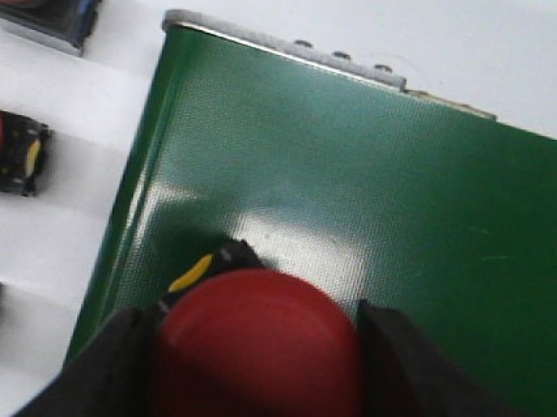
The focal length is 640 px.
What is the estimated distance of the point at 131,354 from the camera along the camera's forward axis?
0.103 m

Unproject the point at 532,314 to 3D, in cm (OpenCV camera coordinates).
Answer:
(8.3, 3.4, 21.4)

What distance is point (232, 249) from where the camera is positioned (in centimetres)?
16.9

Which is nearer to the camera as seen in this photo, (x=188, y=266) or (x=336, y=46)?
(x=188, y=266)

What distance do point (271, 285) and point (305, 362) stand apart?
0.015 metres

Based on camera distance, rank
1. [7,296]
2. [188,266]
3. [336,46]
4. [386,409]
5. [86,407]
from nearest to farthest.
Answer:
1. [86,407]
2. [386,409]
3. [188,266]
4. [7,296]
5. [336,46]

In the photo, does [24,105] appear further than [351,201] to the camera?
Yes

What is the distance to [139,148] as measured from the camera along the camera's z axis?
0.666 ft

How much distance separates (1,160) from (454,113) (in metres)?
0.156

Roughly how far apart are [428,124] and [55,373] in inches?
6.97

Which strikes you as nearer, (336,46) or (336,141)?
(336,141)

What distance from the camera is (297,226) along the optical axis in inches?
8.07

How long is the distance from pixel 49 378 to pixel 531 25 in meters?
0.258

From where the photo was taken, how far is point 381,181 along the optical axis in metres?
0.209

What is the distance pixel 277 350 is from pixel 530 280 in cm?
13.2

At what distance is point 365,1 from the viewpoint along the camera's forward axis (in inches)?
11.16

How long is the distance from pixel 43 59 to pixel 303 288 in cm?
19.5

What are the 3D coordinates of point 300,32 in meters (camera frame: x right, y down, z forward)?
(0.009, -0.077, 0.279)

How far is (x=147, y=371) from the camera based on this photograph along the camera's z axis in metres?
0.113

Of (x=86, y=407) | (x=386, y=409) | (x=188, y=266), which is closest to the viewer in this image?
(x=86, y=407)

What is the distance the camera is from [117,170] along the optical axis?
0.875 feet

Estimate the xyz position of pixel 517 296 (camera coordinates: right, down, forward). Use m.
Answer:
(0.077, 0.028, 0.213)

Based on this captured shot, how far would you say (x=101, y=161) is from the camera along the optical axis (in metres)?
0.266
